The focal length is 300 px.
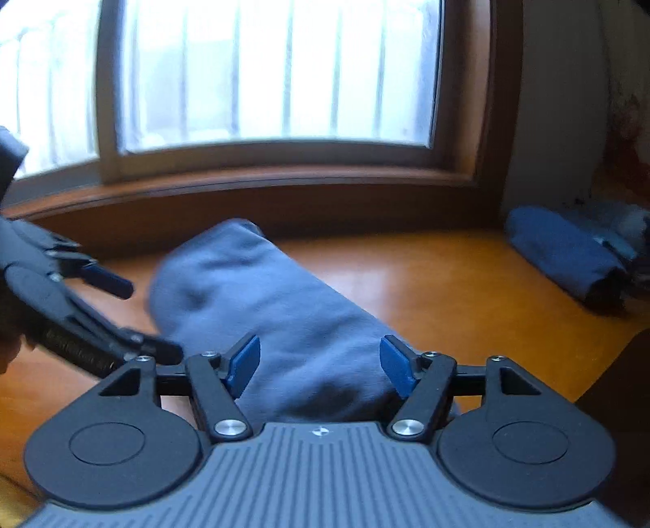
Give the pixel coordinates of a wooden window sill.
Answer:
(252,183)

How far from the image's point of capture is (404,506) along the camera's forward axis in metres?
0.042

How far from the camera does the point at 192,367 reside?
0.280 feet

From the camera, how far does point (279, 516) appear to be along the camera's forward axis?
0.132ft

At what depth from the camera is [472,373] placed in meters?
0.085

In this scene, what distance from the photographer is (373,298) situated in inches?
17.38

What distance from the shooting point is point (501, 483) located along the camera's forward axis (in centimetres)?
4.2

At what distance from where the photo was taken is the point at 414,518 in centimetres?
3.9

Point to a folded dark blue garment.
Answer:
(565, 252)

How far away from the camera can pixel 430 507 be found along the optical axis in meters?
0.041
